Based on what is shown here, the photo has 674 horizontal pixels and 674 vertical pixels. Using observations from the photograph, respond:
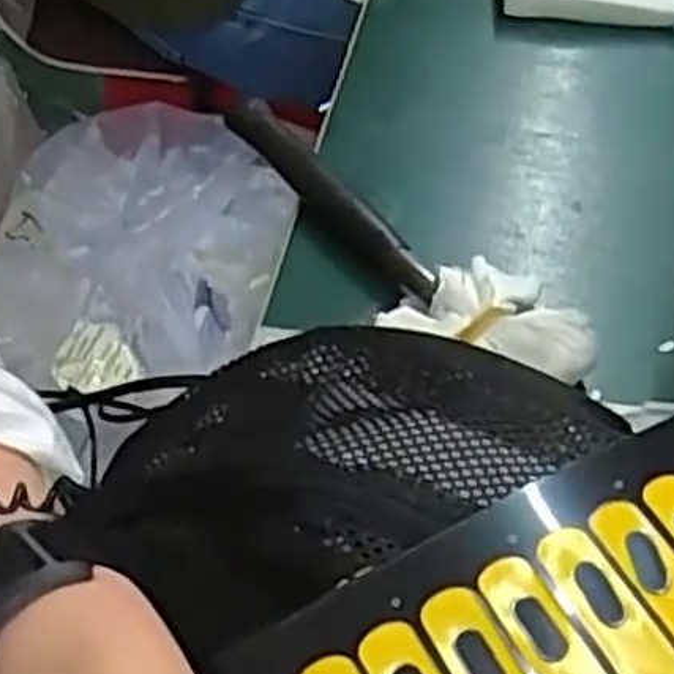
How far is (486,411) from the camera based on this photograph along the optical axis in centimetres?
41.0

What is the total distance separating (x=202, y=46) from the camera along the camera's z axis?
88.5 centimetres

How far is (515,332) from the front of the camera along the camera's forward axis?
1.426 feet

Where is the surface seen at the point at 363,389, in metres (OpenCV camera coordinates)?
(0.011, 0.020, 0.422)

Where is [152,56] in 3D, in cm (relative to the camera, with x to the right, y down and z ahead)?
(-16.3, -24.9, 93.0)

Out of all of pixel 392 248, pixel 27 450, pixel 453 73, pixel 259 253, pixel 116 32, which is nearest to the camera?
pixel 27 450

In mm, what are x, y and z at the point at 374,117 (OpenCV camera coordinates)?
(20, -117, 561)

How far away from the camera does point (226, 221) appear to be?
853 mm

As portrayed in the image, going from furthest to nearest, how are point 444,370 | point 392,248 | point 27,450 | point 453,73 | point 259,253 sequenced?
point 259,253 > point 453,73 > point 392,248 > point 444,370 > point 27,450

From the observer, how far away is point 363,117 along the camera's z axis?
55.9 cm

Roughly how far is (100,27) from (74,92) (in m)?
0.622

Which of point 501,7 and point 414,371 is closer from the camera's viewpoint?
point 414,371

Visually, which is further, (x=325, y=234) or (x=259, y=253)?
(x=259, y=253)

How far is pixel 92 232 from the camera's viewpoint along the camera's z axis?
2.713ft

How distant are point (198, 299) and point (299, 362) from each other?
1.386 ft

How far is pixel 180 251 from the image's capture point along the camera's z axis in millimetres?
825

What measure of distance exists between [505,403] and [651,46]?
0.946ft

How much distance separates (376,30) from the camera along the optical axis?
59.5 cm

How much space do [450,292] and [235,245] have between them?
0.410 meters

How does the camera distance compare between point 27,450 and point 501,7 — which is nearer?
point 27,450

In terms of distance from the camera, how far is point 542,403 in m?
0.401

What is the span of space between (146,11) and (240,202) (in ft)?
0.604

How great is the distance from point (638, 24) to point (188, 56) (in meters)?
0.430
